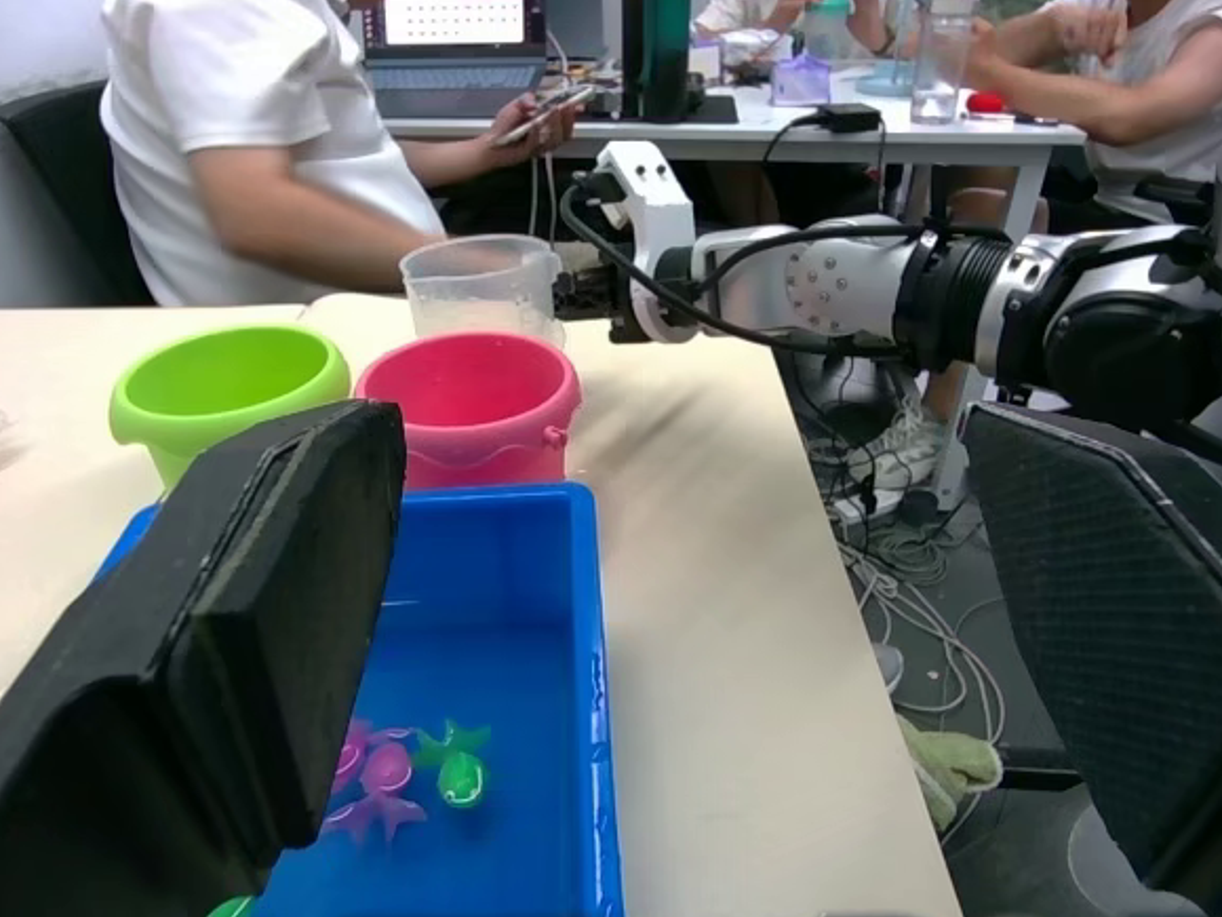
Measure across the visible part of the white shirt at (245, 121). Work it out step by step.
Physical size ≈ 26.6 cm
Opposite edges: (116, 175), (361, 73)
Size in the image = √((361 - 116)² + (175 - 73)²) = 265 px
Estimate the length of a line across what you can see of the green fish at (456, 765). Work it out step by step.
Physical size ≈ 2.6 cm
Opposite edges: (413, 762), (484, 767)
Size in the image = √((484 - 413)² + (767 - 762)²) = 71 px
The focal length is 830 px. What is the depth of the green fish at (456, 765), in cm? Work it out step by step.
Distance = focal length × physical size / size in the image = 830 × 2.6 / 71 = 30.4 cm
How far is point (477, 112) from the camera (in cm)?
116.4
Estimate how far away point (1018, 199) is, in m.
1.114
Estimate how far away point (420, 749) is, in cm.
29.5
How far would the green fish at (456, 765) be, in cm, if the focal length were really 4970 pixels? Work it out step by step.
Distance = focal length × physical size / size in the image = 4970 × 2.6 / 71 = 182.0 cm
